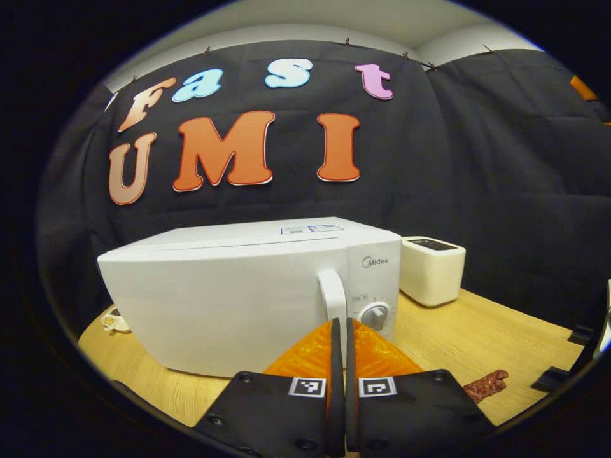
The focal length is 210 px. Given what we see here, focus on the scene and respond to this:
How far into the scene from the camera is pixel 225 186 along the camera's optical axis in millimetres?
647

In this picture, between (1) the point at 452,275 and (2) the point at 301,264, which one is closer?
(2) the point at 301,264

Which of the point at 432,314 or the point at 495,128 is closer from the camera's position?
the point at 432,314

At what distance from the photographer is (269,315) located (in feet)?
0.704

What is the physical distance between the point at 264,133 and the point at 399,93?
706mm

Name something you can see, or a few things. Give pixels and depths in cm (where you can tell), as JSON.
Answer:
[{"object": "white box-shaped microwave oven", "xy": [219, 299], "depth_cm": 20.5}, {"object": "cream plastic toaster", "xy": [432, 270], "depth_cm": 39.7}, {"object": "dark reddish-brown meat strip", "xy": [485, 385]}, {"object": "light wooden tabletop", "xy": [492, 331], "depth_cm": 23.2}]

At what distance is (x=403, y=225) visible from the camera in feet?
2.543

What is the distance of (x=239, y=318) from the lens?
21.0 centimetres

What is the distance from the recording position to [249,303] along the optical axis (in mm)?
210

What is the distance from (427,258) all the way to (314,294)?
0.339 metres

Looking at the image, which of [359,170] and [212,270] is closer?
[212,270]

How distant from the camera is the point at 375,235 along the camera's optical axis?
9.36 inches

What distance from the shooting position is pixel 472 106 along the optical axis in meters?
0.583

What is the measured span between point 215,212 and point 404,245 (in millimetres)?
615

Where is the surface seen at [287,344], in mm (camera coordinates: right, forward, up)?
(-30, 223, -166)

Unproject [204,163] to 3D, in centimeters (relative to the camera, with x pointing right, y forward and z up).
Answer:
(-35.9, 61.7, 25.3)

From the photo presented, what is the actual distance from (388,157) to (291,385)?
869 mm

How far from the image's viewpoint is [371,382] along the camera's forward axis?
61 millimetres
